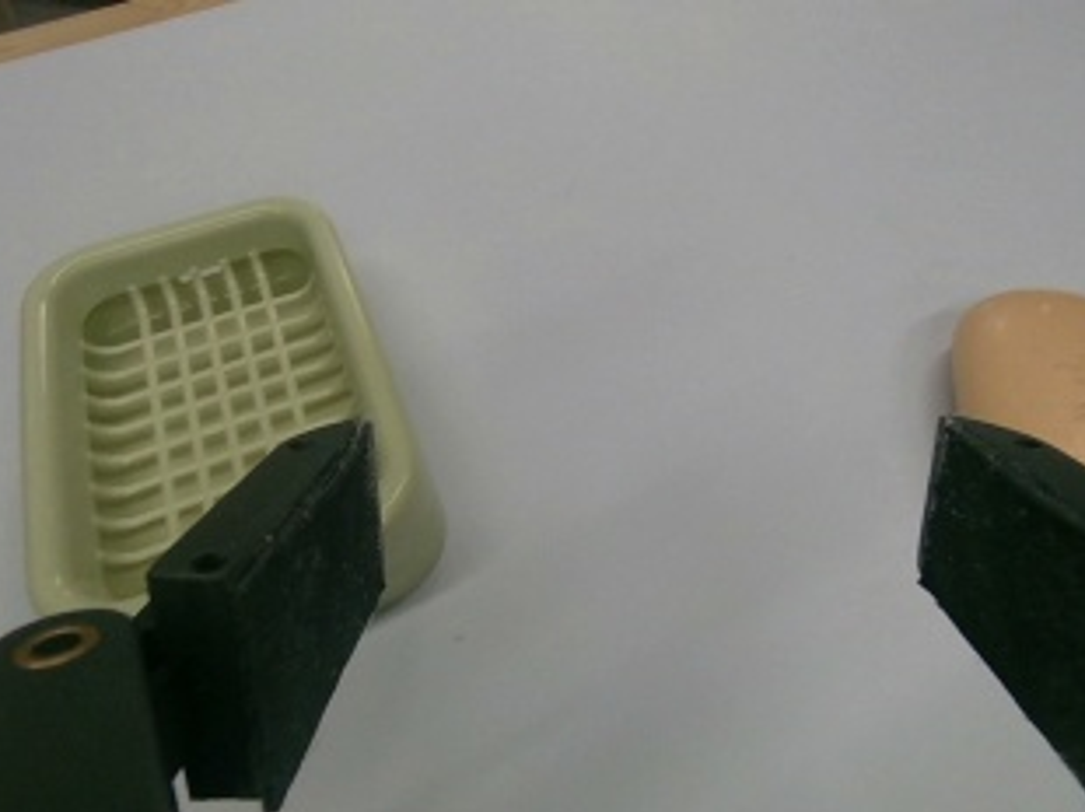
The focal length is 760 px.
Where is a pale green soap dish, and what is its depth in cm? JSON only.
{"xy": [201, 344], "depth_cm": 21.5}
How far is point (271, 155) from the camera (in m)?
0.29
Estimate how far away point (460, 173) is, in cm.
27.8
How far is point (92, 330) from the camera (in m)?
0.21
